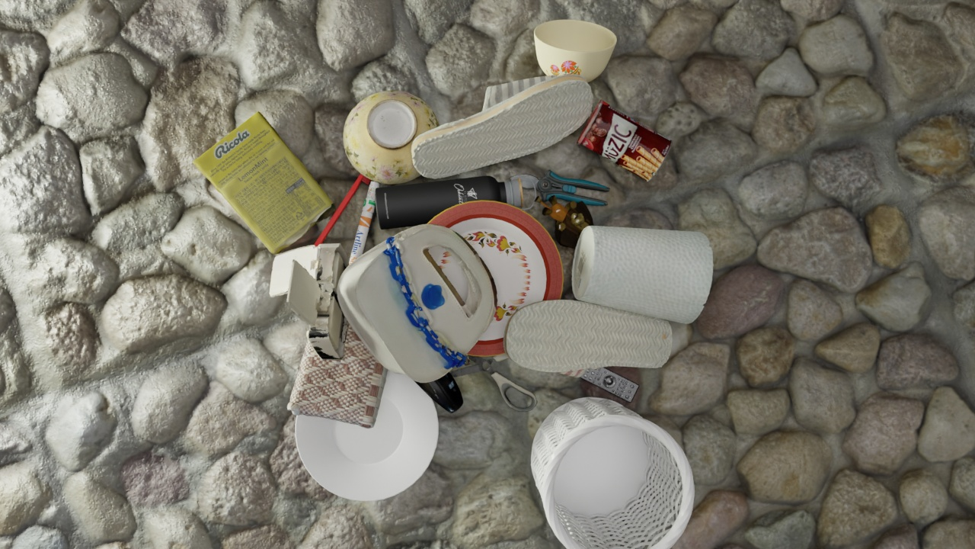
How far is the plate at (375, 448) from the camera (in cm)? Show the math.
Opposite edges: (305, 468), (436, 407)
Physical size: about 21.2 cm
Apparent size = sqrt((436 - 305)^2 + (468 - 407)^2) = 145 px
Focal length: about 700 px
Depth = focal length * physical size / apparent size = 700 * 21.2 / 145 = 102.3 cm
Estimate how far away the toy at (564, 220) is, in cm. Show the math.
Opposite edges: (551, 197), (575, 247)
Physical size: about 8.1 cm
Apparent size = sqrt((575 - 551)^2 + (247 - 197)^2) = 55 px
Depth = focal length * physical size / apparent size = 700 * 8.1 / 55 = 103.1 cm
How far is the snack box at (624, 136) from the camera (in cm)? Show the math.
Opposite edges: (587, 120), (662, 163)
Physical size: about 12.6 cm
Apparent size = sqrt((662 - 587)^2 + (163 - 120)^2) = 86 px
Depth = focal length * physical size / apparent size = 700 * 12.6 / 86 = 102.6 cm
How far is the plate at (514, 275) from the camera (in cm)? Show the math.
Opposite edges: (458, 204), (504, 354)
Physical size: about 22.8 cm
Apparent size = sqrt((504 - 458)^2 + (354 - 204)^2) = 157 px
Depth = focal length * physical size / apparent size = 700 * 22.8 / 157 = 101.7 cm
